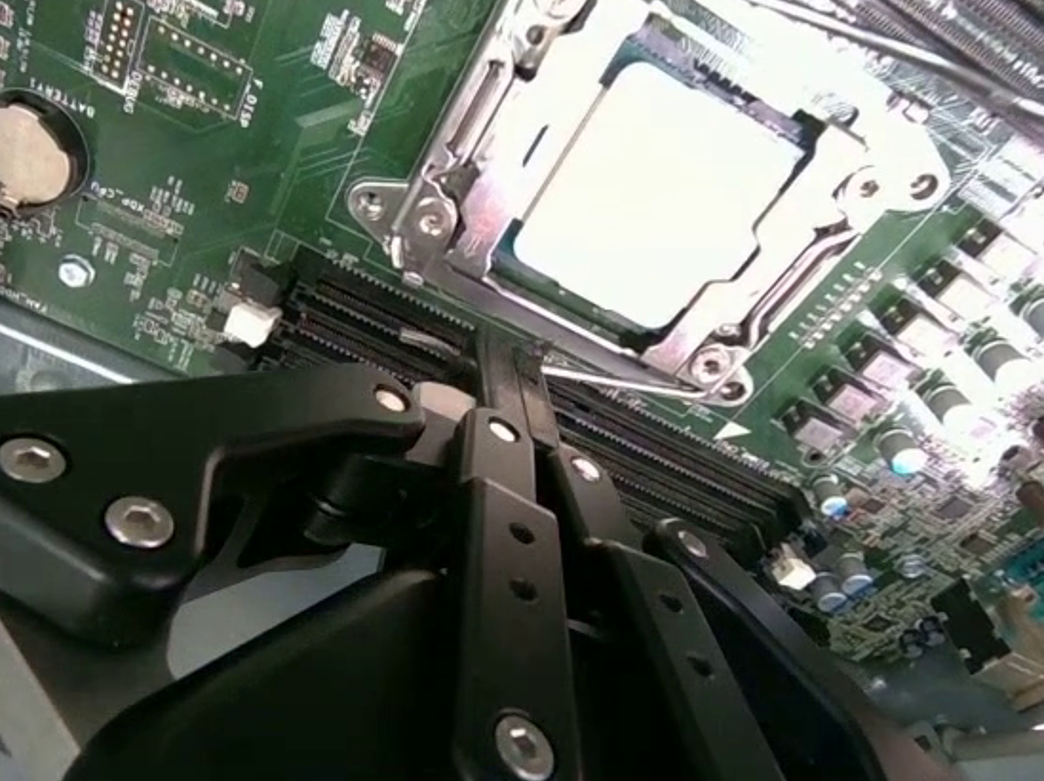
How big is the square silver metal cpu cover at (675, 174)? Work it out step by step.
Physical span ~ 4.3 cm
Edge pixels: (597, 302), (721, 102)
Span in pixels = sqrt((721 - 597)**2 + (302 - 102)**2) = 235 px
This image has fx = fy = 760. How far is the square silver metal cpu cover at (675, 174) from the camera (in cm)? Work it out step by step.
Distance from the camera = focal length * physical span / span in pixels = 760 * 4.3 / 235 = 13.9 cm
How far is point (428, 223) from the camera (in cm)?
15.2
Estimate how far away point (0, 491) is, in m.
0.07
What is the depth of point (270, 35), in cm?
13.7
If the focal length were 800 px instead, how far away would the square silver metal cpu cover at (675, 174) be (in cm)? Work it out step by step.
Distance from the camera = focal length * physical span / span in pixels = 800 * 4.3 / 235 = 14.6 cm
